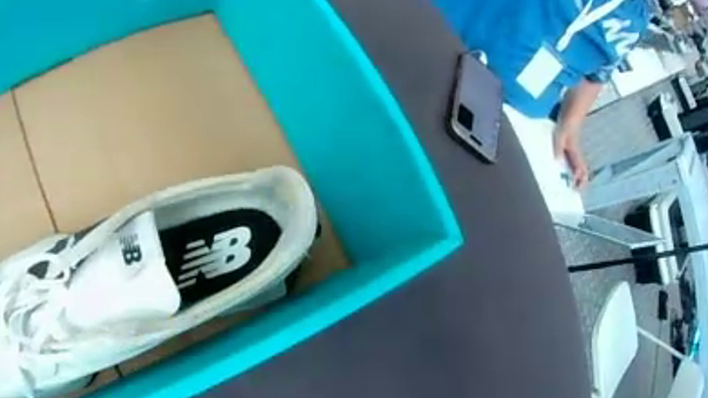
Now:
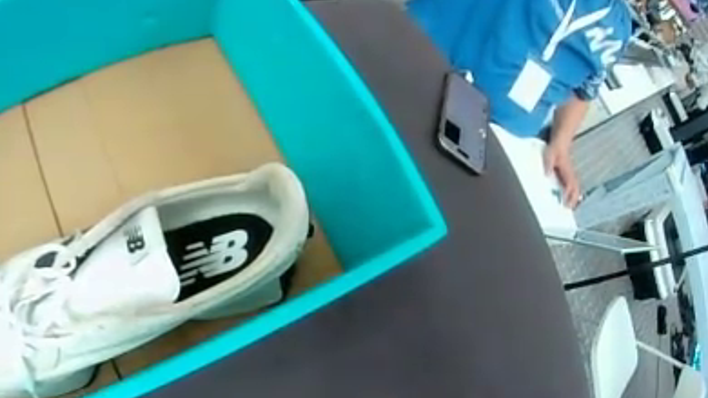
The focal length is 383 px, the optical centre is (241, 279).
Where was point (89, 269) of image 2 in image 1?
[84, 280]
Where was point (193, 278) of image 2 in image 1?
[194, 279]
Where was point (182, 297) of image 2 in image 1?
[182, 307]
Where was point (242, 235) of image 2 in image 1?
[245, 232]
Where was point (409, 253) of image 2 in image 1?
[423, 266]
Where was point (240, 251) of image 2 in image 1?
[243, 250]
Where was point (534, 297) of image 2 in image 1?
[542, 293]
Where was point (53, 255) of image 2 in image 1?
[46, 264]
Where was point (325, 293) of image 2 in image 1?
[336, 308]
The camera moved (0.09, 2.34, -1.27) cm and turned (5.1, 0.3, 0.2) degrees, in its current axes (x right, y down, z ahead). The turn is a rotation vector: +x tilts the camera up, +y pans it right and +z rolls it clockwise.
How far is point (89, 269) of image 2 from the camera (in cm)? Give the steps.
In image 1: (84, 280)
Lens distortion: too large to triangulate
Estimated depth: about 20.9 cm
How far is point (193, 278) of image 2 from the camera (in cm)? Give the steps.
In image 1: (194, 279)
Lens distortion: small
Corrected for the turn = (194, 279) rotated by (-5.1, -0.3, -0.2) degrees = (192, 313)
Shift in y = 313 - 278 = 35 px
Pixels from centre = 313 - 279 = 34 px
Depth = (focal length * move down - pixels from centre * move ahead) / shift = (383 * 2.34 - 34 * (-1.27)) / 35 = (896.22 - (-43.18)) / 35 = 939.4 / 35 = 26.8 cm
